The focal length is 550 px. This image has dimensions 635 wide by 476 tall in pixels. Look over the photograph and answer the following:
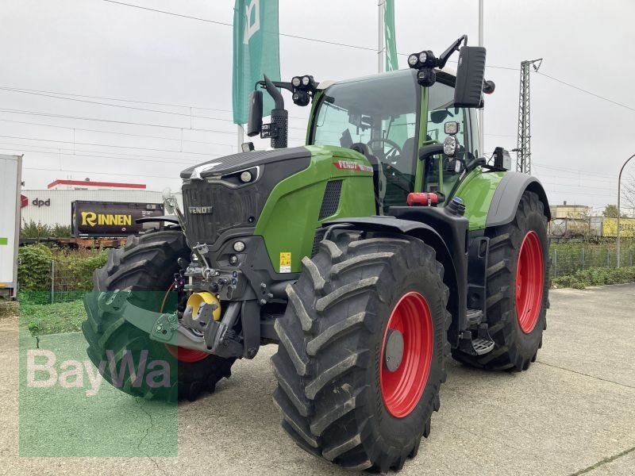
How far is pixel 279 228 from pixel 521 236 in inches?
103

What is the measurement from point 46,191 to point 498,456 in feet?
140

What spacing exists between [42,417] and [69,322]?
4307mm

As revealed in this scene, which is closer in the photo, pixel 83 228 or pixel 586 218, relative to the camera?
pixel 83 228

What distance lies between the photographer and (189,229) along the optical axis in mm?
3812

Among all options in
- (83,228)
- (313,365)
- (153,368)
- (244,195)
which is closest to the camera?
(313,365)

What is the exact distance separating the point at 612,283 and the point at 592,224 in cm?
2378

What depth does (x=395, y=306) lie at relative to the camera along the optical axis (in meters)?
3.21

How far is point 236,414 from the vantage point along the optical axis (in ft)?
13.7

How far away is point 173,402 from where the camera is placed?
4406 mm

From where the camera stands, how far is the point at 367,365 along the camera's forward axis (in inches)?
113

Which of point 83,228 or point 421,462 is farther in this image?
point 83,228

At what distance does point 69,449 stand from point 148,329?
878mm

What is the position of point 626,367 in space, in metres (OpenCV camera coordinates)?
(3.24, 1.36, 5.73)

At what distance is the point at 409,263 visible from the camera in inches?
130

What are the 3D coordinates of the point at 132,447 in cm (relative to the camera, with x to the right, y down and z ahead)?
(-119, 136, 353)

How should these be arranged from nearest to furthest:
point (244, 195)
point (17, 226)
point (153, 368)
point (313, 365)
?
1. point (313, 365)
2. point (244, 195)
3. point (153, 368)
4. point (17, 226)

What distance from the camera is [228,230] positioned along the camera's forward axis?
141 inches

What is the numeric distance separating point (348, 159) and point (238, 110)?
8.58m

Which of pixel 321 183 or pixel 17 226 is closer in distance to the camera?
pixel 321 183

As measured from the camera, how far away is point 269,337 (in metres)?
3.57

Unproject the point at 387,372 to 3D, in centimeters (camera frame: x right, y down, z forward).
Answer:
(45, 86, 350)

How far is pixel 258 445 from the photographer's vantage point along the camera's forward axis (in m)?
3.56
